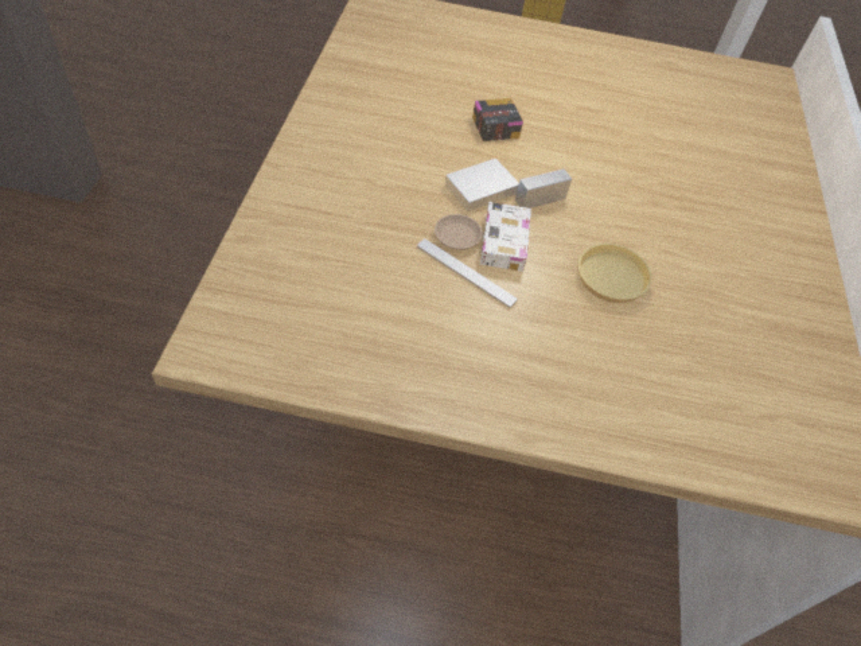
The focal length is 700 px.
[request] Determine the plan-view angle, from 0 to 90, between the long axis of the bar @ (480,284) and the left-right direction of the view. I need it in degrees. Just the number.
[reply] 39
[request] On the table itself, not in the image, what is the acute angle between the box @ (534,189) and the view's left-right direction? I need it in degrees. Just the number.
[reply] 24
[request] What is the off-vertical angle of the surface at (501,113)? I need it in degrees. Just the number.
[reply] 90
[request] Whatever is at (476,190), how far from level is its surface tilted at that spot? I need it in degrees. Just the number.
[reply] 1
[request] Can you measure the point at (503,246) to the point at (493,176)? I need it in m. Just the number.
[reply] 0.16
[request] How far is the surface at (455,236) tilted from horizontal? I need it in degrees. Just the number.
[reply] 1
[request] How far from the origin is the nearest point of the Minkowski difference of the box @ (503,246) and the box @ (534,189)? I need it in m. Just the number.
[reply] 0.02
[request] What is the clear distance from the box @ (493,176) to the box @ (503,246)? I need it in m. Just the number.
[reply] 0.02
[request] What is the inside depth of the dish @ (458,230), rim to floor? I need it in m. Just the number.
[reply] 0.01
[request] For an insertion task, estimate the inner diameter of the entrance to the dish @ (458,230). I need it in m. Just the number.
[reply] 0.07
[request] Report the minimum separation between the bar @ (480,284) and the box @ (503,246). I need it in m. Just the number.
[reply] 0.02
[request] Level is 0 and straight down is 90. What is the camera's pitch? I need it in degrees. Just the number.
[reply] 52
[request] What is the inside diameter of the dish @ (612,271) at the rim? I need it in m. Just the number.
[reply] 0.10
